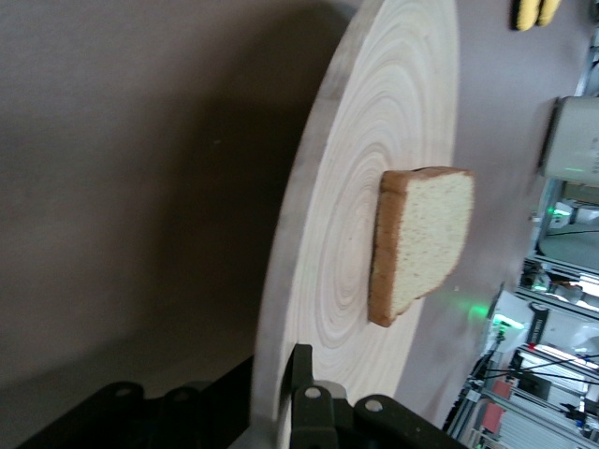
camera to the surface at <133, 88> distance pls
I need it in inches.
4.8
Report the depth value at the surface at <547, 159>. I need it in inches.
43.8
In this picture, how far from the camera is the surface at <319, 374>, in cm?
19.5
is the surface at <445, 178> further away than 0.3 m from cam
no
